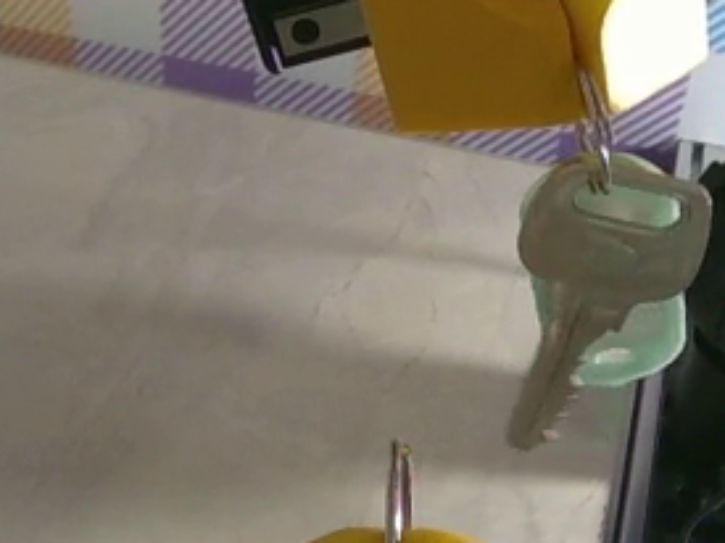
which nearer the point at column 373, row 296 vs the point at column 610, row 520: point at column 610, row 520
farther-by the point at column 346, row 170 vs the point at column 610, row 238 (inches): 24
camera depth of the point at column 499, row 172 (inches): 29
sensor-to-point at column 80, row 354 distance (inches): 23
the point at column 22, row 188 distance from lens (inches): 28
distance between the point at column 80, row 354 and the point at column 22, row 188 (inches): 7
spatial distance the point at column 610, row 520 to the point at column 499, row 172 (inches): 12
